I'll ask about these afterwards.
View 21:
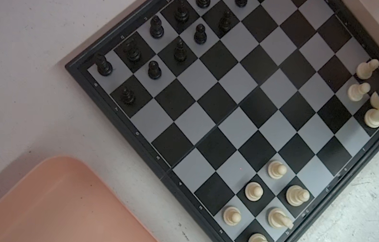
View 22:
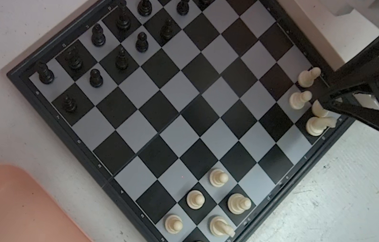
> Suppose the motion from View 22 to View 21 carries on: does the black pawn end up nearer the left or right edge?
Right
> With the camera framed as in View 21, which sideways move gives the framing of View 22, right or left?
Right
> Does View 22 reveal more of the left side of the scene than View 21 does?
No
